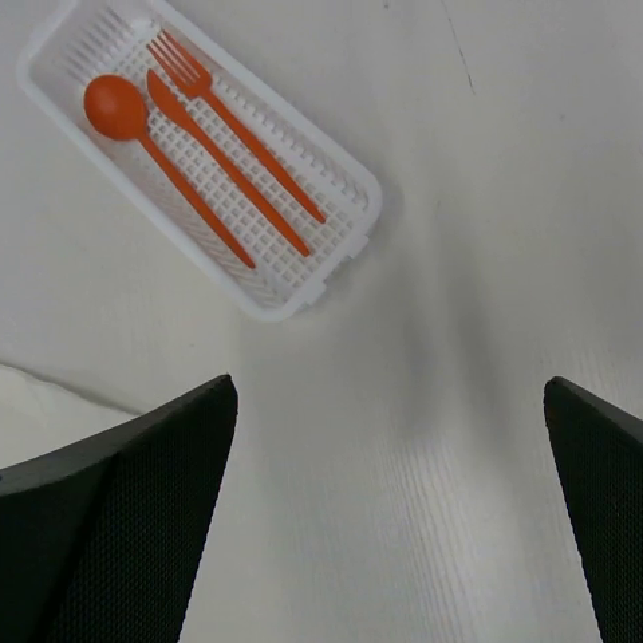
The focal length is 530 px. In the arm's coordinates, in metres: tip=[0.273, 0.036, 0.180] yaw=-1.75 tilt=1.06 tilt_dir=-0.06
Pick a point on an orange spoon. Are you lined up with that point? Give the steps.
Orange spoon: at (114, 106)
Going straight down, the gripper lands at: (453, 397)
Offset right in the picture ~ -0.224 m
Offset up in the picture ~ 0.198 m
Picture right, in the arm's axes = (cos(yaw), sin(yaw)) = (cos(-1.75), sin(-1.75)) = (-0.178, -0.984)
Picture up, in the arm's axes = (-sin(yaw), cos(yaw)) = (0.984, -0.178)
Move = offset right * picture right + offset up * picture up = -0.224 * (-0.178, -0.984) + 0.198 * (0.984, -0.178) = (0.235, 0.185) m
New position = tip + move = (0.273, 0.036) + (0.235, 0.185) = (0.508, 0.221) m
Length of the move = sqrt(0.235**2 + 0.185**2) = 0.299 m
Lined up (within 0.02 m)? 0.299 >= 0.02, so no
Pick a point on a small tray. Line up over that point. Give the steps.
Small tray: at (93, 39)
Going straight down, the gripper lands at: (453, 397)
Offset right in the picture ~ -0.248 m
Offset up in the picture ~ 0.254 m
Picture right, in the arm's axes = (cos(yaw), sin(yaw)) = (cos(-1.75), sin(-1.75)) = (-0.178, -0.984)
Picture up, in the arm's axes = (-sin(yaw), cos(yaw)) = (0.984, -0.178)
Move = offset right * picture right + offset up * picture up = -0.248 * (-0.178, -0.984) + 0.254 * (0.984, -0.178) = (0.294, 0.199) m
New position = tip + move = (0.273, 0.036) + (0.294, 0.199) = (0.567, 0.235) m
Length of the move = sqrt(0.294**2 + 0.199**2) = 0.355 m
Lined up before the move (within 0.02 m)? 0.355 >= 0.02, so no
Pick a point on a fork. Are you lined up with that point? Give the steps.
Fork: at (182, 67)
Going straight down, the gripper lands at: (453, 397)
Offset right in the picture ~ -0.182 m
Offset up in the picture ~ 0.228 m
Picture right, in the arm's axes = (cos(yaw), sin(yaw)) = (cos(-1.75), sin(-1.75)) = (-0.178, -0.984)
Picture up, in the arm's axes = (-sin(yaw), cos(yaw)) = (0.984, -0.178)
Move = offset right * picture right + offset up * picture up = -0.182 * (-0.178, -0.984) + 0.228 * (0.984, -0.178) = (0.257, 0.139) m
New position = tip + move = (0.273, 0.036) + (0.257, 0.139) = (0.530, 0.175) m
Length of the move = sqrt(0.257**2 + 0.139**2) = 0.292 m
Lined up (within 0.02 m)? 0.292 >= 0.02, so no
